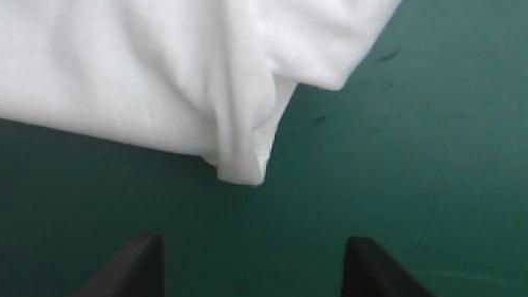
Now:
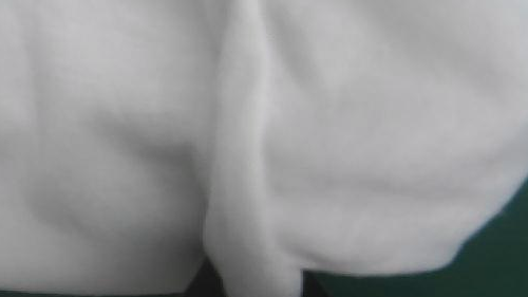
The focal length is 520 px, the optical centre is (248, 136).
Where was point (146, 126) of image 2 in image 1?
[154, 19]
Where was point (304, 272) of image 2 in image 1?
on the gripper
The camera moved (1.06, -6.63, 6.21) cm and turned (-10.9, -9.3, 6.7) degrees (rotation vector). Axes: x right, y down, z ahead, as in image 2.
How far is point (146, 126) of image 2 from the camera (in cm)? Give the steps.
In image 1: (154, 19)
Lens distortion: small
Corrected for the turn = (154, 19) rotated by (10.9, 9.3, -6.7) degrees = (217, -80)
Disparity in y = -80 - 126 = -206 px
Pixels from centre = -80 - 136 = -216 px
Depth = (focal length * move down - pixels from centre * move ahead) / disparity = (520 * (-6.63) - (-216) * 6.21) / (-206) = (-3447.6 - (-1341.36)) / (-206) = -2106.24 / (-206) = 10.2 cm
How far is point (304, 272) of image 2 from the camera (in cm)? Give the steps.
In image 1: it moves with the camera, so can't triangulate
Depth ≈ 10.1 cm
